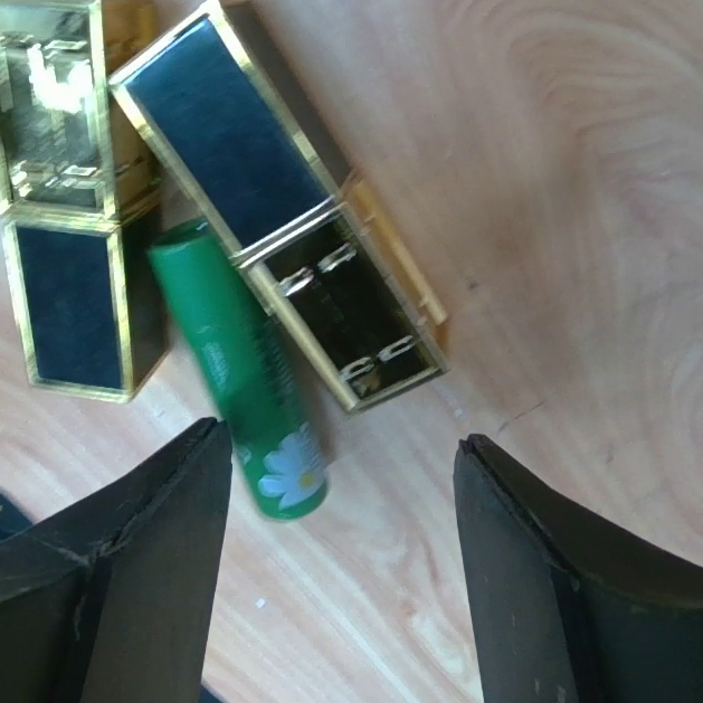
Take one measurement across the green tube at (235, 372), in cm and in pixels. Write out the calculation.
Physical span ≈ 1.8 cm
Endpoints: (205, 386), (285, 350)
Span in pixels = √((285 - 205)² + (386 - 350)²) = 88 px
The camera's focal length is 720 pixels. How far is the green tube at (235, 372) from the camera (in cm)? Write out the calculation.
Depth = focal length × physical span / span in pixels = 720 × 1.8 / 88 = 14.7 cm
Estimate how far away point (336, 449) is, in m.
0.173
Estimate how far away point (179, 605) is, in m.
0.108
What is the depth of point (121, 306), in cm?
13.8
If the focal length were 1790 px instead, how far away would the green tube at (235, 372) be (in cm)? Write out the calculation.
Depth = focal length × physical span / span in pixels = 1790 × 1.8 / 88 = 36.6 cm
